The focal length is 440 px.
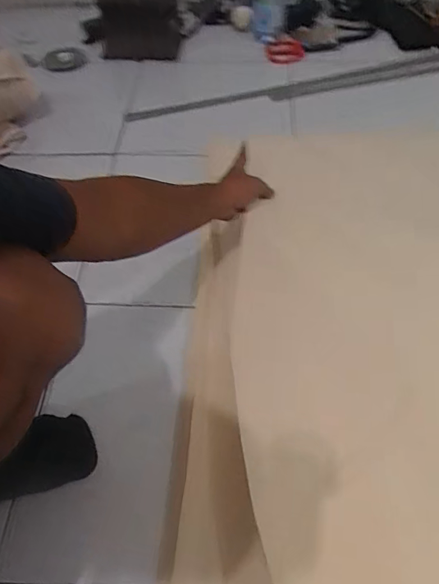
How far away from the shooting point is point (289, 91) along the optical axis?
3.594 feet

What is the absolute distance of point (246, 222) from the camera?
72.0cm

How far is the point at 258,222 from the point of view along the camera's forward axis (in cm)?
71.2

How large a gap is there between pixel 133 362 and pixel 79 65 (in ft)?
2.880

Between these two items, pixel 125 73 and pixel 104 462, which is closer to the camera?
pixel 104 462

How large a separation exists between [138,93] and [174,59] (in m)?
0.158

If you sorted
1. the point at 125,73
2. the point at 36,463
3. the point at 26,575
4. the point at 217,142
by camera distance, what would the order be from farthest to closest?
the point at 125,73 → the point at 217,142 → the point at 36,463 → the point at 26,575

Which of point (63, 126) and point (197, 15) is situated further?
point (197, 15)

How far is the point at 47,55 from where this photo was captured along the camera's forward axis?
1143mm

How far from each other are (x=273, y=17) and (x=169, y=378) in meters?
1.053

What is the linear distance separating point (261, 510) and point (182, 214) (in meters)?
0.346

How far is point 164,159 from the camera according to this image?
3.204ft

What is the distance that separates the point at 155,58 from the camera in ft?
3.793

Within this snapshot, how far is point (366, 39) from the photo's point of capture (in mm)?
1187

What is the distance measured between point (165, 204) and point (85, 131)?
0.678 meters

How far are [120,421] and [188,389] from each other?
10.7 cm

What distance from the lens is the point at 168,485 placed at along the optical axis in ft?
1.921

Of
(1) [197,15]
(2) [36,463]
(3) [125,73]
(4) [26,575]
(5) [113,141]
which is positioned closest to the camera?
(4) [26,575]

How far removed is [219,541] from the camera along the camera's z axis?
0.541 meters

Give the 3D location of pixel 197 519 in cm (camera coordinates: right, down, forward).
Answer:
(-2.8, 29.3, 55.9)

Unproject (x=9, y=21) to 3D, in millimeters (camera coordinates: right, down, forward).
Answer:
(-599, -776, 1244)

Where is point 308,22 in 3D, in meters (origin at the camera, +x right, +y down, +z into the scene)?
(0.257, -0.779, 1.255)

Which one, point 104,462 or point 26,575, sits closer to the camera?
point 26,575
